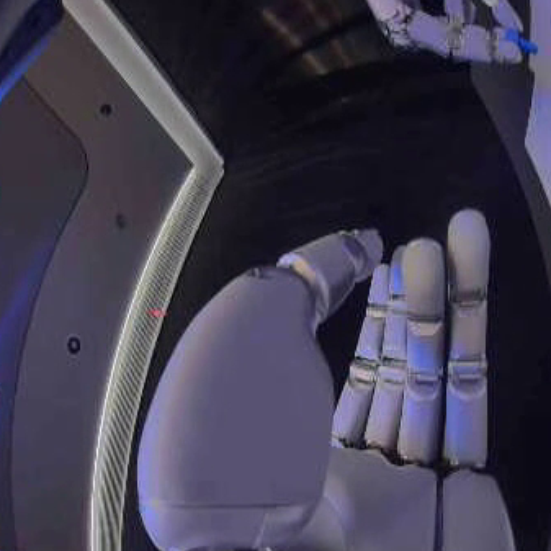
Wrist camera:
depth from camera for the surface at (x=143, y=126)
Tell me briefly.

The range from the camera to the surface at (x=143, y=126) is 1.46 metres.

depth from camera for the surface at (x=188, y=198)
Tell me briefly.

The range from the camera to the surface at (x=188, y=198) is 1.62 metres.

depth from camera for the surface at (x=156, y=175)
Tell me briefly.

The range from the camera to the surface at (x=156, y=175) is 1.50 metres.

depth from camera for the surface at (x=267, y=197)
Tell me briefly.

The range from the camera to the surface at (x=267, y=197) is 1.17 metres.

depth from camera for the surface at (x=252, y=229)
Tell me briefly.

The range from the camera to the surface at (x=252, y=229) is 1.13 metres.

